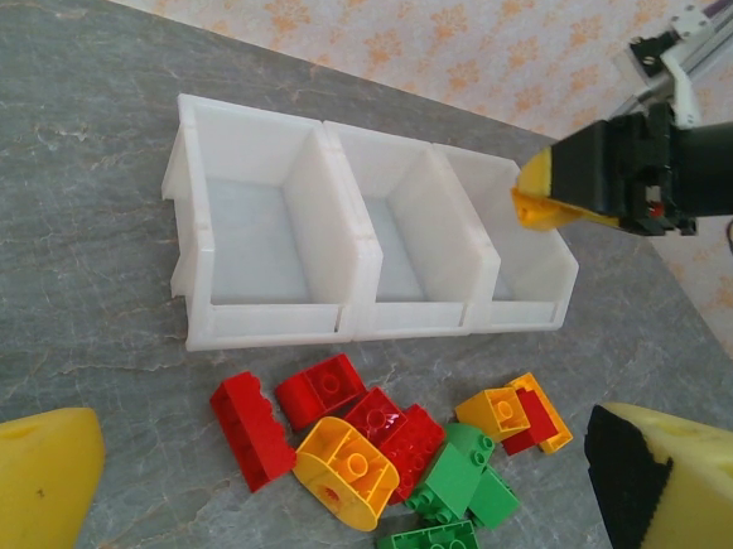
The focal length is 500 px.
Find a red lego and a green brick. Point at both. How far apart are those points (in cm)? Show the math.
Red lego: at (255, 434), depth ≈ 28.8 cm
Green brick: at (493, 504), depth ≈ 34.0 cm
Difference across the image ≈ 17.0 cm
Depth difference = 34.0 − 28.8 = 5.2 cm
Total distance = √(difference across the image² + depth difference²) = √(17.0² + 5.2²) = 17.8 cm
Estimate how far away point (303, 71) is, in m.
0.616
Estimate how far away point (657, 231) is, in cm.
32.6
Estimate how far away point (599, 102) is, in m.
0.853
